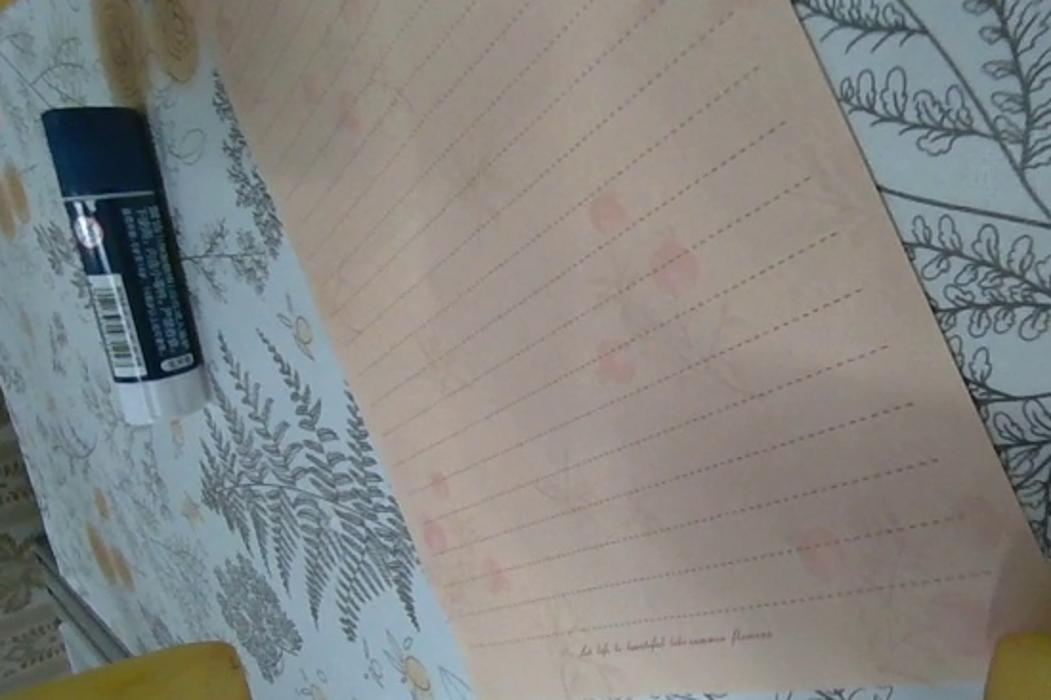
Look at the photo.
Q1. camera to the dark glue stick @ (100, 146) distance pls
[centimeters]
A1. 21.6 cm.

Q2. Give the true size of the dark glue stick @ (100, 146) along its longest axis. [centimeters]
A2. 9.6 cm.

